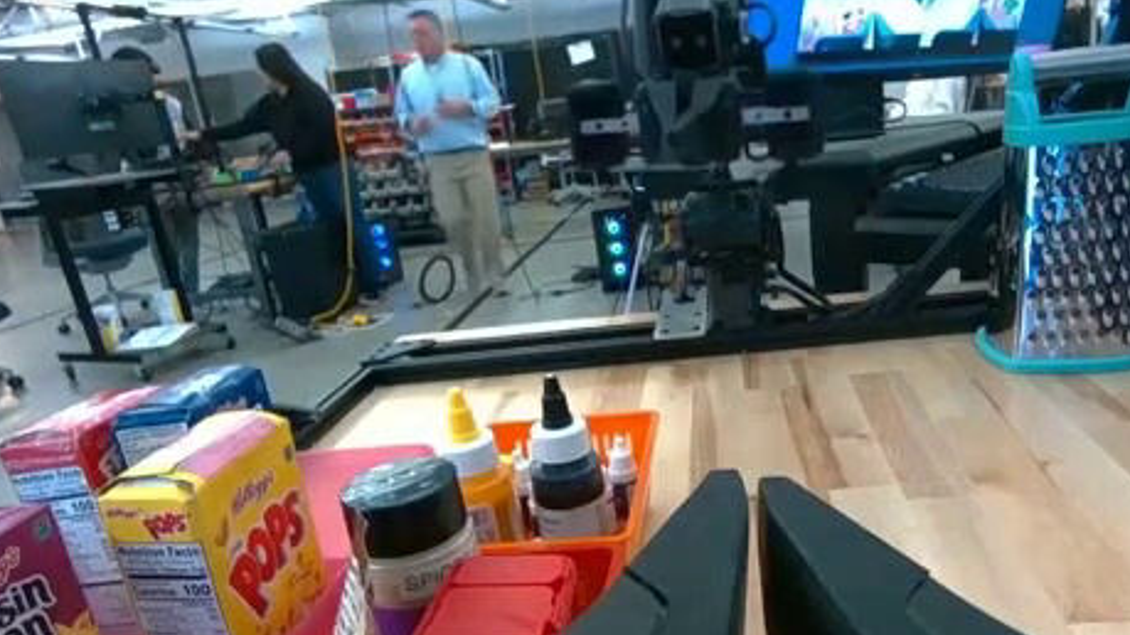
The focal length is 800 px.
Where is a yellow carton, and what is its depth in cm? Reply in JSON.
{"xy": [203, 508], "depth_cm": 30.0}
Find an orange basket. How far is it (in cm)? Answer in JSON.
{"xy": [601, 555], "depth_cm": 34.8}
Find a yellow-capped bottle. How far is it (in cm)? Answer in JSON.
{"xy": [464, 441], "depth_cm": 37.2}
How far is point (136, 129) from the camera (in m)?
3.305
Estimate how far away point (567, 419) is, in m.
0.374
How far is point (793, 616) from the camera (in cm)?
8.6
